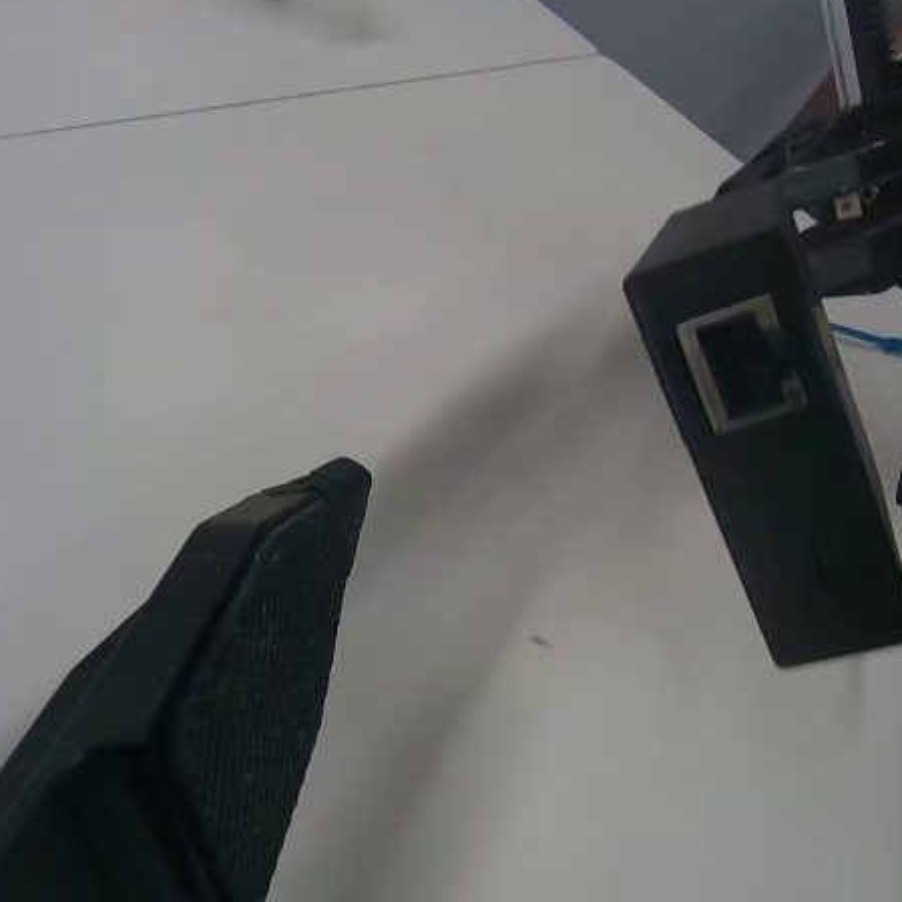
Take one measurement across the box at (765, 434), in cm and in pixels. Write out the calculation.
Real size ≈ 2.3 cm
Edges: (692, 460), (855, 404)
Size in the image = √((855 − 692)² + (460 − 404)²) = 172 px
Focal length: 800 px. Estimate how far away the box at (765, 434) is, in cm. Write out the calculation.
Depth = focal length × real size / size in the image = 800 × 2.3 / 172 = 10.7 cm
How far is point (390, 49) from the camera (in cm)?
42.6
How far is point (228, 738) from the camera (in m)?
0.06
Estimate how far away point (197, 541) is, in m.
0.07
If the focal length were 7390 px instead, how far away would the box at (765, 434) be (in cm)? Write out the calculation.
Depth = focal length × real size / size in the image = 7390 × 2.3 / 172 = 98.8 cm
